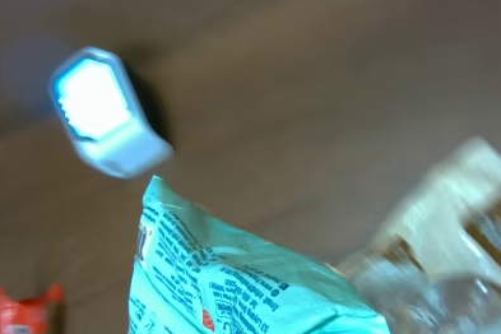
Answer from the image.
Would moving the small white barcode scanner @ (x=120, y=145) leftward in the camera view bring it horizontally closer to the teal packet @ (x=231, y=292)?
no
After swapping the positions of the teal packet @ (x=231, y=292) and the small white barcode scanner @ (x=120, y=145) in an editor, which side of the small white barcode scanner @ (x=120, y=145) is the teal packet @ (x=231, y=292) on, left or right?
left
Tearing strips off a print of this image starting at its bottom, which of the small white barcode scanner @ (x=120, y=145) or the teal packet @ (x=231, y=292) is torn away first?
the teal packet
